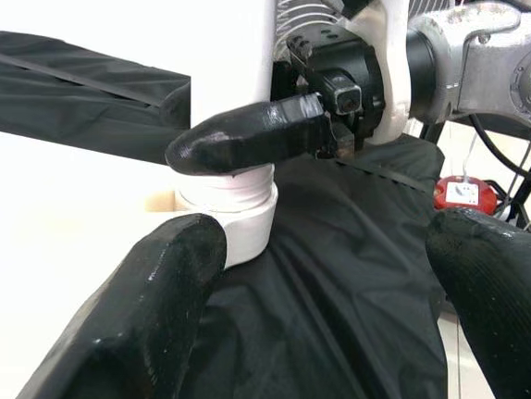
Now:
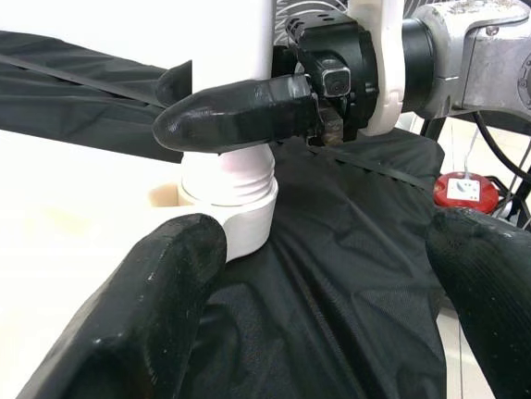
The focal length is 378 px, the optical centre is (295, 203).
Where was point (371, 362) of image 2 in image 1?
[372, 363]
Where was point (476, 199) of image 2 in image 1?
[475, 203]
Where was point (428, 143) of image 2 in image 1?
[428, 146]
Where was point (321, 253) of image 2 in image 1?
[322, 254]
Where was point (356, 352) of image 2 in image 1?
[358, 353]
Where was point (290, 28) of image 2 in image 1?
moved
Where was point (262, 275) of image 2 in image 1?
[263, 275]
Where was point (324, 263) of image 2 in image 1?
[325, 264]
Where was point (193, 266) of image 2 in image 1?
on the gripper
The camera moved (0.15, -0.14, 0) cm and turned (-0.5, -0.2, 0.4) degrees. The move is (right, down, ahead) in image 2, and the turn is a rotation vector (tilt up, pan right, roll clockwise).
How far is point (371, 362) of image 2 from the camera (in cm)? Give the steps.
Match in image 1: (372, 363)
Lens distortion: small
Without the rotation = (372, 363) rotated by (0.5, 0.2, -0.4) degrees = (374, 359)
Parallax in x = 374 - 371 = 3 px, too small to triangulate
Depth: about 17.4 cm
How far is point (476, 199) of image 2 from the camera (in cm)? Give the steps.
Match in image 1: (475, 203)
Lens distortion: small
Without the rotation = (475, 203) rotated by (0.5, 0.2, -0.4) degrees = (477, 198)
Parallax in x = 477 - 476 = 1 px, too small to triangulate
Depth: about 111.1 cm
